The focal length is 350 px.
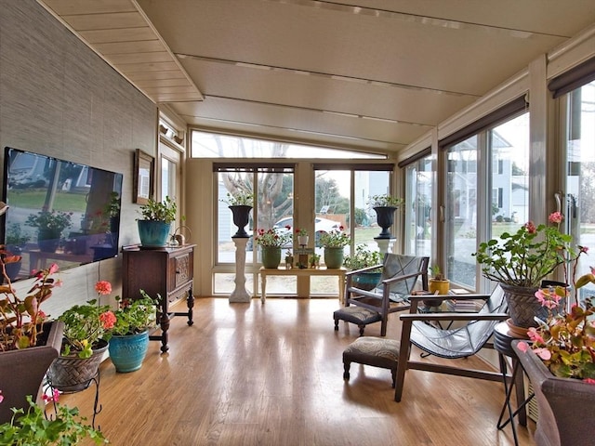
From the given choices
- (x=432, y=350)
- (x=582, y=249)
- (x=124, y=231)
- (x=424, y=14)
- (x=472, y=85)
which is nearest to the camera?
(x=582, y=249)

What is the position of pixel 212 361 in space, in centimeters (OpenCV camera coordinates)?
(-71, 116, 292)

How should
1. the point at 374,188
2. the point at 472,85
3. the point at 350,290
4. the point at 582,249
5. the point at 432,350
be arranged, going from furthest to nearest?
the point at 374,188 → the point at 350,290 → the point at 472,85 → the point at 432,350 → the point at 582,249

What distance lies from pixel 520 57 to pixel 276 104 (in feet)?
7.82

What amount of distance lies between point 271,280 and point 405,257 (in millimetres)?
2210

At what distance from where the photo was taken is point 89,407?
2252 mm

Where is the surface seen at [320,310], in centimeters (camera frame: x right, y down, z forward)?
(30, 116, 463)

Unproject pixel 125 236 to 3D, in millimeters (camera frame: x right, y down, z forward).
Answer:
(-1648, 129, 3348)

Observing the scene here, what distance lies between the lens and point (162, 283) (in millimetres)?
3188

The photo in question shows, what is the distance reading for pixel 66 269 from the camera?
2.40 metres

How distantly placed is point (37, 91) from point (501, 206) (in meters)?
3.48

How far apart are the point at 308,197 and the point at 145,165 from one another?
97.7 inches

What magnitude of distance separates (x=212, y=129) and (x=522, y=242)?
4706 millimetres

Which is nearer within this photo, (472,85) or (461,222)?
(472,85)

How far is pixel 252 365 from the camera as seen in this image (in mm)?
2844

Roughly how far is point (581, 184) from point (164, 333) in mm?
3334

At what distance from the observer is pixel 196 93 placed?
12.1 feet

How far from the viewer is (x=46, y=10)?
7.18 ft

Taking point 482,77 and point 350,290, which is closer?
point 482,77

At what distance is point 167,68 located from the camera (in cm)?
302

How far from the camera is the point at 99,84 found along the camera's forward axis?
2.83 metres

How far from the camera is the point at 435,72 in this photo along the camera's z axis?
2639mm
